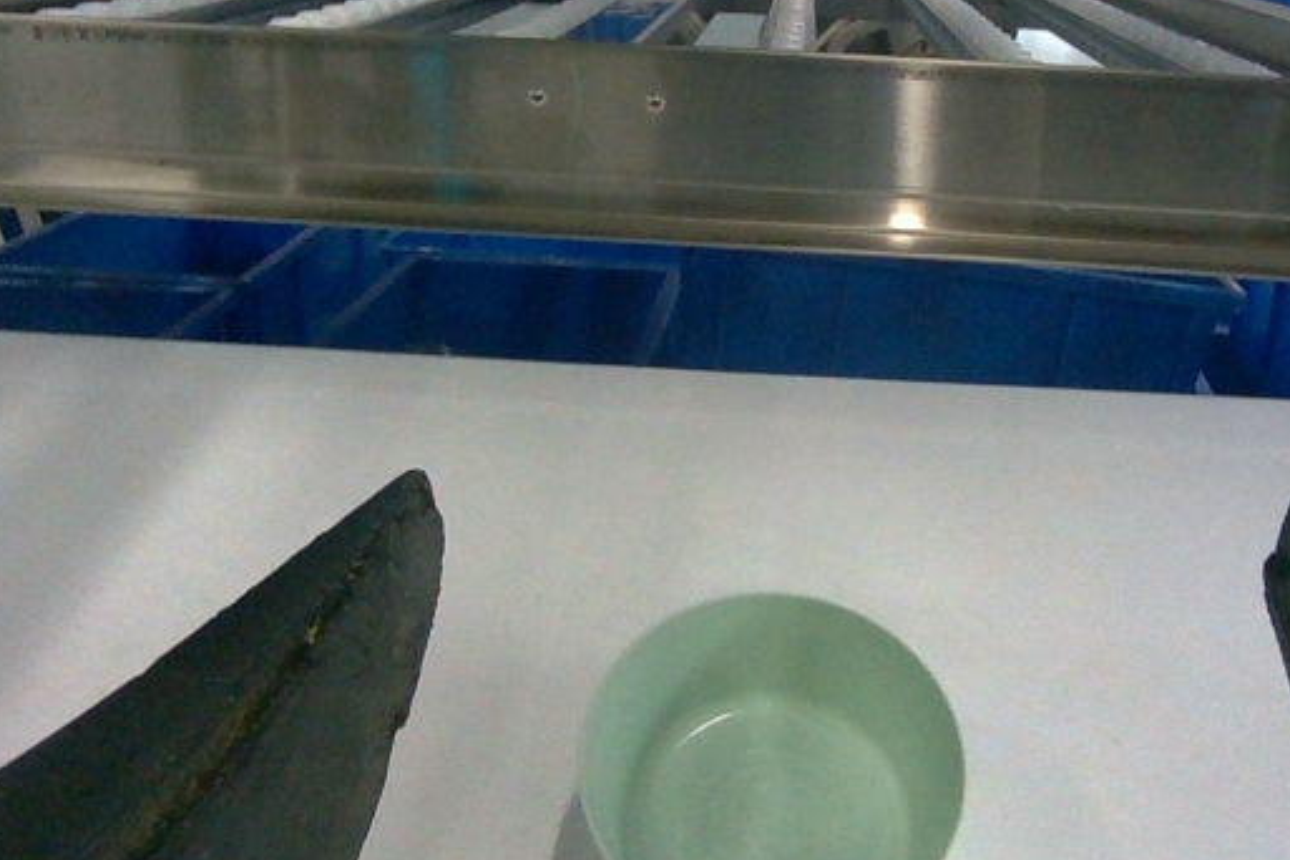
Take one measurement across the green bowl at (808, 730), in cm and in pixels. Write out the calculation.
Actual span: about 12.3 cm
Opposite edges: (587, 730), (956, 730)
Apparent span = 956 - 587 = 369 px
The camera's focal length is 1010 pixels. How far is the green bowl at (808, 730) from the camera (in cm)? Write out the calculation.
Distance from the camera = focal length * actual span / apparent span = 1010 * 12.3 / 369 = 33.7 cm
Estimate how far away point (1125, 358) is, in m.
0.855
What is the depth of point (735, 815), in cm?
33.8
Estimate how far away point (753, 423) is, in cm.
52.7
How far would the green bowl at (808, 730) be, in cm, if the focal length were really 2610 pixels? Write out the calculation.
Distance from the camera = focal length * actual span / apparent span = 2610 * 12.3 / 369 = 87.0 cm
